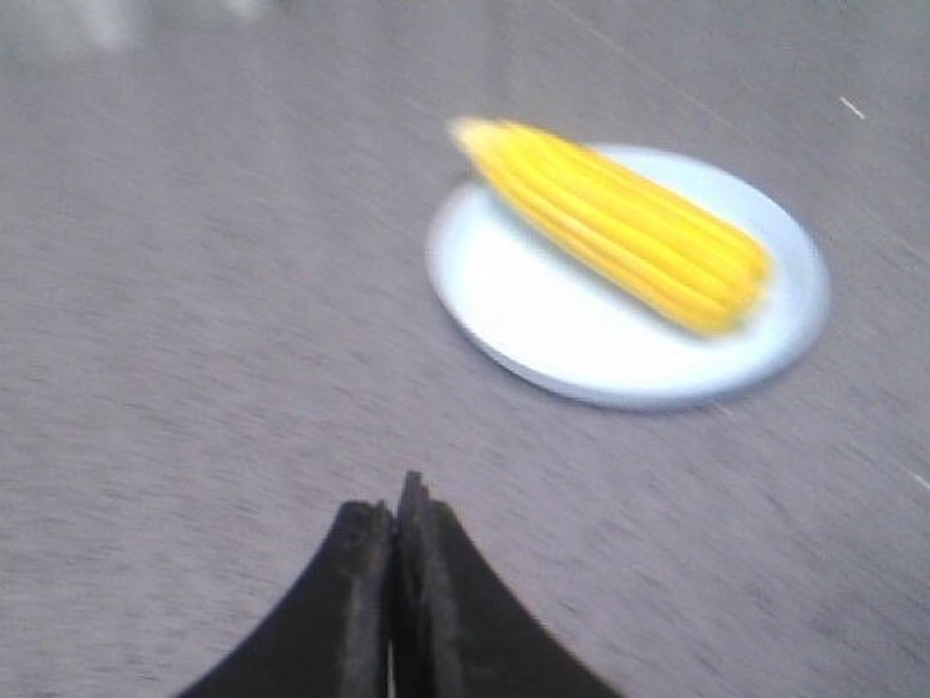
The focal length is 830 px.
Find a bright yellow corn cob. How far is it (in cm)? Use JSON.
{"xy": [630, 229], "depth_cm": 39.8}
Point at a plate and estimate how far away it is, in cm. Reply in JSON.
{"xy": [543, 314], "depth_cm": 41.8}
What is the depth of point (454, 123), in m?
0.561
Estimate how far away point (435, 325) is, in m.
0.425
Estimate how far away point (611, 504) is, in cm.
34.2
